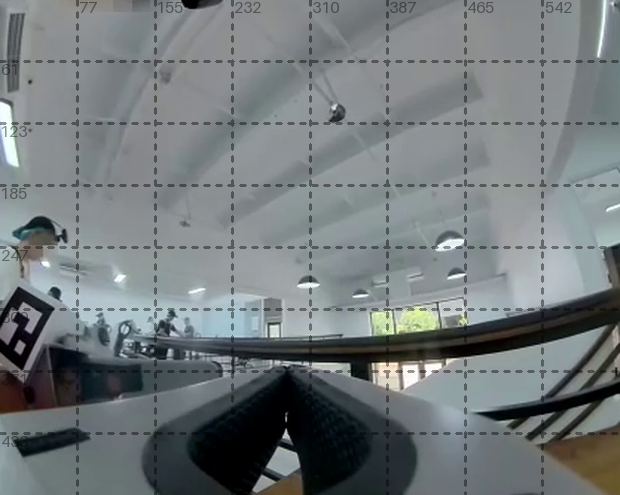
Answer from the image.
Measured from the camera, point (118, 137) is 2.2 m away.
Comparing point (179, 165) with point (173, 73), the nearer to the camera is point (173, 73).
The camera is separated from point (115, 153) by 2.4 m.
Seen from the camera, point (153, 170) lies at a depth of 3.1 m.
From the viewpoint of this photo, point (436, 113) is 2.8 m away.
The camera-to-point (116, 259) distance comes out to 3.5 m.
